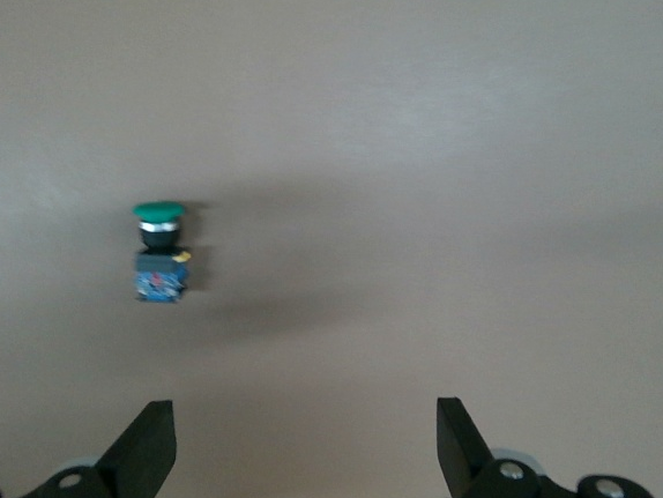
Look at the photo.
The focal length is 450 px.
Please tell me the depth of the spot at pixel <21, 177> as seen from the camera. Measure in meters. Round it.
Its depth is about 0.37m.

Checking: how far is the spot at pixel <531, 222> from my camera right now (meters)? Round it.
About 0.37m from the camera.

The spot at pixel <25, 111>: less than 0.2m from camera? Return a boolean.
False

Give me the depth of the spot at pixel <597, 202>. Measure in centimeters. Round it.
It's roughly 36cm from the lens.

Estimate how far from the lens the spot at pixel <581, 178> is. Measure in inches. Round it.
Its depth is about 14in.

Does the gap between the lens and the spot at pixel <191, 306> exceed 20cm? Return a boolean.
True

